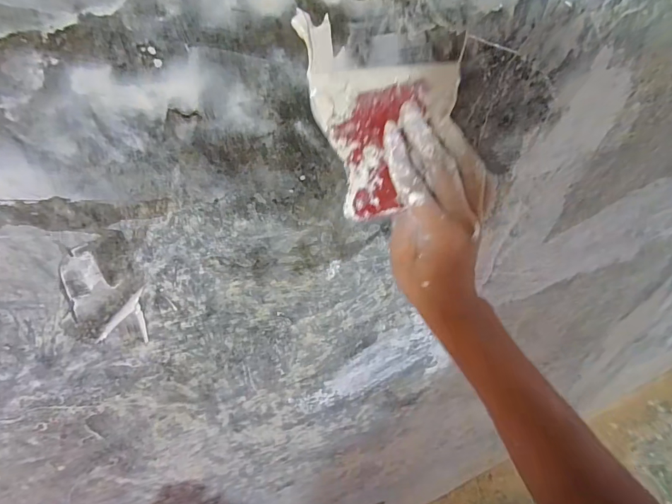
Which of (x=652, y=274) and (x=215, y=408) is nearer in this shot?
(x=215, y=408)

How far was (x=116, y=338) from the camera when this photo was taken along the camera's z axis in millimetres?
339

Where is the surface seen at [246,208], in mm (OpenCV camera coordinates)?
(-70, -34, 309)

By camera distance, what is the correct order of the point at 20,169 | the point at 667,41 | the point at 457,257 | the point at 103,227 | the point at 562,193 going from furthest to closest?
the point at 562,193 > the point at 667,41 > the point at 457,257 > the point at 103,227 > the point at 20,169

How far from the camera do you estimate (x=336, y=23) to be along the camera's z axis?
9.69 inches

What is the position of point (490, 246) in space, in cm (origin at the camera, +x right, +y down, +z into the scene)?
(19.2, -0.8, 50.4)

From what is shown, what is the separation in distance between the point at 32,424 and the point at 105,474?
0.466ft

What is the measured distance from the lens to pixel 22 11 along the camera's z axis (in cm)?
18.1

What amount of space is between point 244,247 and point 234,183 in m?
0.064

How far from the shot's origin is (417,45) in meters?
0.282

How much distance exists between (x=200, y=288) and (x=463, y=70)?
281 millimetres

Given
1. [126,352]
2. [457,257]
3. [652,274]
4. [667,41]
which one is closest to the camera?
[457,257]

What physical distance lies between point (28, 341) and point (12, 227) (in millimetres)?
107

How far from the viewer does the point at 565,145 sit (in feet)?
1.421

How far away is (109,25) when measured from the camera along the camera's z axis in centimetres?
19.8

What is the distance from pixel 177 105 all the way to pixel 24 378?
263 mm

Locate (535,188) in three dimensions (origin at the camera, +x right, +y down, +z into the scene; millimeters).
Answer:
(227, -73, 460)

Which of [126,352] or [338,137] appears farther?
[126,352]

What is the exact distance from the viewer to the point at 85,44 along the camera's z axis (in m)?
0.199

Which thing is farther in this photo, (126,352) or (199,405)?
(199,405)

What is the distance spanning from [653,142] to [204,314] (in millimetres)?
566

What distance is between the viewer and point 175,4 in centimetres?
20.5

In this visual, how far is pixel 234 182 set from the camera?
290 millimetres
